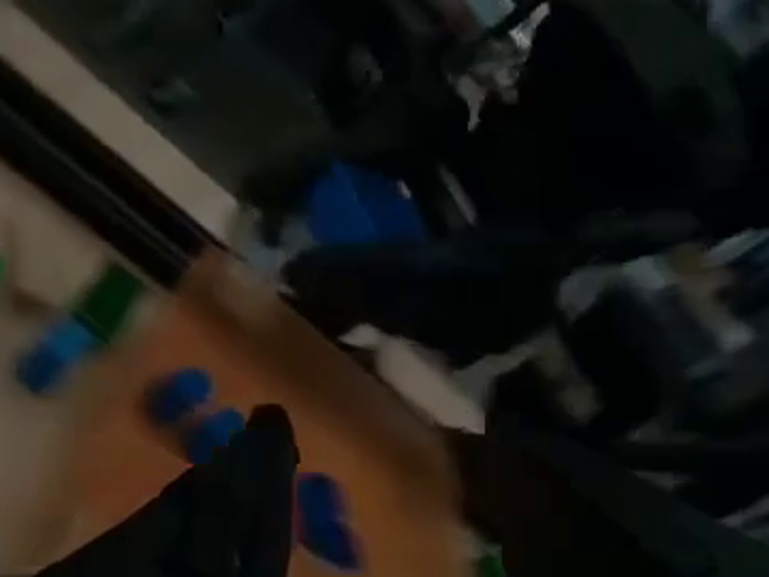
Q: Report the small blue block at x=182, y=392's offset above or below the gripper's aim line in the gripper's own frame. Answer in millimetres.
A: It's 128 mm down.
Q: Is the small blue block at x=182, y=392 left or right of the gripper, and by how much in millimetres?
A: Just about 105 mm left.
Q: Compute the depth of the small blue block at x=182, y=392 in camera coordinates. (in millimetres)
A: Estimated at 424 mm.
